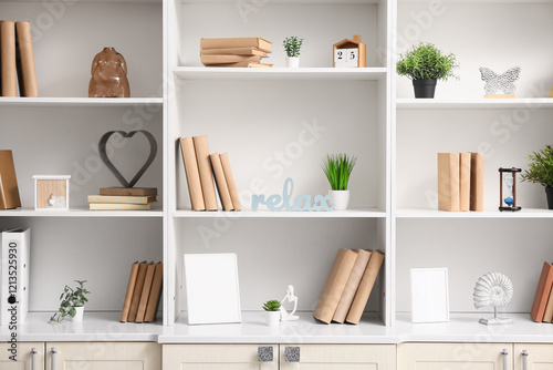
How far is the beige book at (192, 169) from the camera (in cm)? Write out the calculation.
Opposite edges: (185, 137), (199, 211)
True size ≈ 29.2 cm
Size in the image = √((199 − 185)² + (211 − 137)²) = 75 px
Focal length ≈ 560 px
Distance = focal length × true size / size in the image = 560 × 29.2 / 75 = 218.0 cm
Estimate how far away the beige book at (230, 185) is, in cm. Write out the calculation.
Opposite edges: (222, 153), (238, 211)
True size ≈ 23.6 cm
Size in the image = √((238 − 222)² + (211 − 153)²) = 60 px
Distance = focal length × true size / size in the image = 560 × 23.6 / 60 = 220.3 cm
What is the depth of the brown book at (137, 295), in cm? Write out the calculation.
Opposite edges: (144, 261), (130, 321)
True size ≈ 24.8 cm
Size in the image = √((144 − 130)² + (321 − 261)²) = 62 px
Distance = focal length × true size / size in the image = 560 × 24.8 / 62 = 224.0 cm
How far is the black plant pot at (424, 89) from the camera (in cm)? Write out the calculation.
Opposite edges: (411, 83), (437, 83)
True size ≈ 10.2 cm
Size in the image = 437 − 411 = 26 px
Distance = focal length × true size / size in the image = 560 × 10.2 / 26 = 219.7 cm
